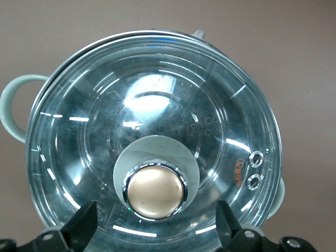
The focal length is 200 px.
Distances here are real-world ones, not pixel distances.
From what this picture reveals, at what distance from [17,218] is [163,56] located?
36.1cm

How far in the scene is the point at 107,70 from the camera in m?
0.195

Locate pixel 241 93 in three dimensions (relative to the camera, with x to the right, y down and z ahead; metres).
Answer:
(0.069, -0.033, 0.195)

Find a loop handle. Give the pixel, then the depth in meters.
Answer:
[7,107], 0.198 meters

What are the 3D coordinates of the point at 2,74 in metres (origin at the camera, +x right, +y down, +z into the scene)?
(-0.250, -0.081, 0.302)

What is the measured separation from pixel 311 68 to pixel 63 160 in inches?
15.13

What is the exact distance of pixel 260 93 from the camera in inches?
7.46

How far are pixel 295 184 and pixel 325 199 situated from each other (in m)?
0.068

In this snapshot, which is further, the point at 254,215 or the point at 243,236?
the point at 254,215

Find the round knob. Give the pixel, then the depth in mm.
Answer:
(155, 189), 137 mm

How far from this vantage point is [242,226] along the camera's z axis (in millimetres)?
199

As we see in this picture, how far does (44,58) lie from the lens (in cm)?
30.2

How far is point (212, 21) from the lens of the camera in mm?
308

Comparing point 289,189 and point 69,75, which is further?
point 289,189

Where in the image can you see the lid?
(157,100)

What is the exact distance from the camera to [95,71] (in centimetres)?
19.2

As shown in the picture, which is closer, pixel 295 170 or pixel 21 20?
pixel 21 20

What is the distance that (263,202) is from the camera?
0.678 feet

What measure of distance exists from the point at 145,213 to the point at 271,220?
322 mm

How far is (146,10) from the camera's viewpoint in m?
0.300
